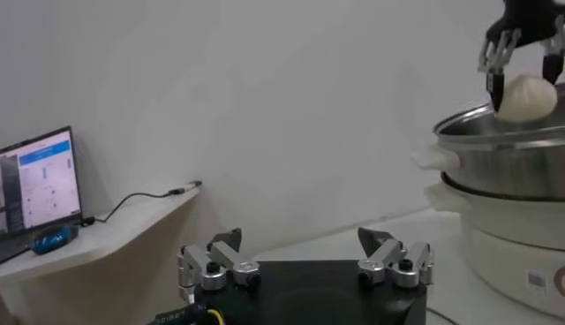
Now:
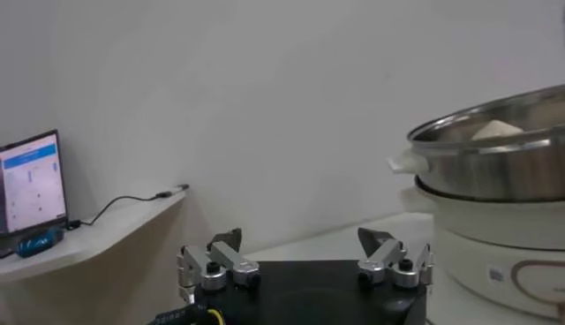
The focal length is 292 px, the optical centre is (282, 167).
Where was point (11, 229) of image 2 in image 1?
[27, 225]
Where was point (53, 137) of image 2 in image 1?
[66, 133]
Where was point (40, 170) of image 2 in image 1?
[54, 166]
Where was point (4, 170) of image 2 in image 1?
[20, 166]
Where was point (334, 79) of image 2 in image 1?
[351, 73]
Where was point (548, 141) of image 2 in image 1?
out of view
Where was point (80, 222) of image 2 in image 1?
[94, 219]
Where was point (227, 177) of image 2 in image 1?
[240, 174]
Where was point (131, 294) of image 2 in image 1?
[145, 291]
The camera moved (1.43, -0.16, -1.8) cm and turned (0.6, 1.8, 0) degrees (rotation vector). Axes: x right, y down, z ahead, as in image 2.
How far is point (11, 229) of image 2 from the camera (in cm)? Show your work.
In image 1: (27, 225)
Lens distortion: small
With the camera's turn undone = (27, 225) rotated by (-0.6, -1.8, 0) degrees = (10, 230)
Shift in x = 10 - 11 = -1 px, too small to triangulate
Depth ≈ 74.2 cm
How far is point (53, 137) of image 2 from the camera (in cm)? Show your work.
In image 1: (66, 133)
Lens distortion: small
With the camera's turn undone = (66, 133) rotated by (-0.6, -1.8, 0) degrees = (52, 135)
Shift in y = 135 - 137 = -2 px, too small to triangulate
Depth ≈ 76.3 cm
